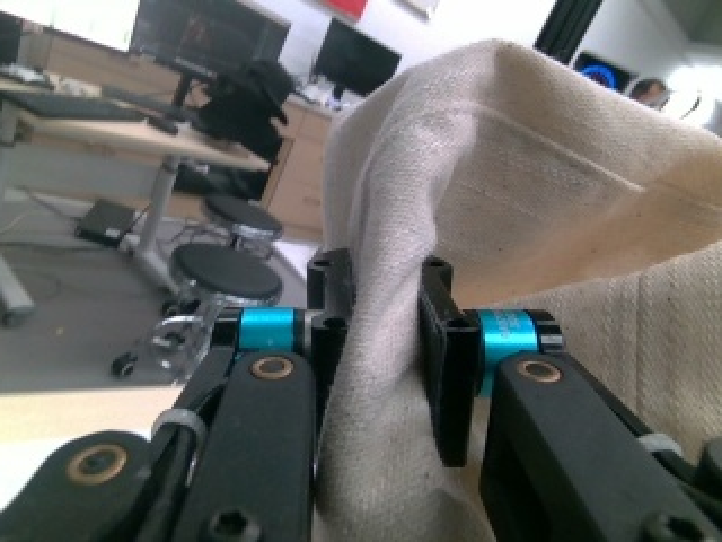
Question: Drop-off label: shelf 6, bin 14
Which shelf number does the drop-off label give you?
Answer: The label gives shelf 6.

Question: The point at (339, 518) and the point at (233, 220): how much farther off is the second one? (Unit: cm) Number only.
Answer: 160.7

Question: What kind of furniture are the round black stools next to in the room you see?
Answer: The round black stools are next to a desk with a light-coloured top.

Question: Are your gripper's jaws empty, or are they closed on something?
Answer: They are closed on a piece of beige fabric.

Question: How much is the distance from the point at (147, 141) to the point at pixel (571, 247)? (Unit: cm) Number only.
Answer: 138.4

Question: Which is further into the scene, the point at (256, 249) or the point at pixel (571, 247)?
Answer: point at (256, 249)

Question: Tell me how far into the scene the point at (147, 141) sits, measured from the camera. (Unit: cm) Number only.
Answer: 132.0

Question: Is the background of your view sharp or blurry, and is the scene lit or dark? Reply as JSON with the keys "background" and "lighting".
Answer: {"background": "blurry", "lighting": "lit"}

